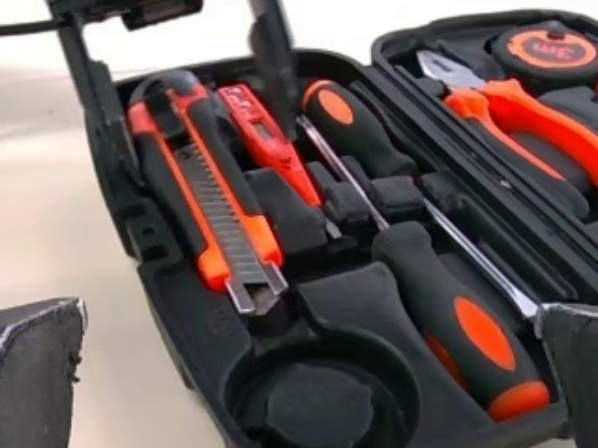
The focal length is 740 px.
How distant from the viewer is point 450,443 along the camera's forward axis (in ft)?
0.66

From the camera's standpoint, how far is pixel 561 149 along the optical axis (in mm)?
340

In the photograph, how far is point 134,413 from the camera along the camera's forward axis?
23.8 centimetres

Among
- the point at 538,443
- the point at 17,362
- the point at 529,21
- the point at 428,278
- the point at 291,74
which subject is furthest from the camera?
the point at 529,21

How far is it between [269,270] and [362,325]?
3.8 centimetres

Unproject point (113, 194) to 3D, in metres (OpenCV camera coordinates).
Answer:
(-0.072, -0.012, 0.289)

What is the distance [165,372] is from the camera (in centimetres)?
25.4

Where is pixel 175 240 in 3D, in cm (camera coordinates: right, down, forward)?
(-4.4, 0.6, 26.7)

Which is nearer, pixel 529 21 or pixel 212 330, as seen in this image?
pixel 212 330

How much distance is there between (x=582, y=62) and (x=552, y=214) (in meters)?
0.14

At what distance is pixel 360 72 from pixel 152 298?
0.18 metres

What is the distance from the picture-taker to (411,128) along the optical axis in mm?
340

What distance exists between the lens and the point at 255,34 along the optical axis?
321 millimetres

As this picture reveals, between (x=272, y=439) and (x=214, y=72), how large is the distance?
8.61 inches

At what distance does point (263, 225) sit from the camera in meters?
0.27

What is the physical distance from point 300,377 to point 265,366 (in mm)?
13

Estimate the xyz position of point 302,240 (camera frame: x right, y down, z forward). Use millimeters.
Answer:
(2, 7, 284)

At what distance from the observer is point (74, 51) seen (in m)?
0.30

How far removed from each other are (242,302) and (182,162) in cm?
7.7

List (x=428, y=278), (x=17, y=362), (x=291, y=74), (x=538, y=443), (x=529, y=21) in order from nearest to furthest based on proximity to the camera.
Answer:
(x=17, y=362) → (x=538, y=443) → (x=428, y=278) → (x=291, y=74) → (x=529, y=21)

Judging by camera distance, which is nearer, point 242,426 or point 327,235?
point 242,426

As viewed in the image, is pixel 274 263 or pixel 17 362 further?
pixel 274 263

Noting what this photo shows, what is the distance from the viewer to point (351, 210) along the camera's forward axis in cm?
29.2
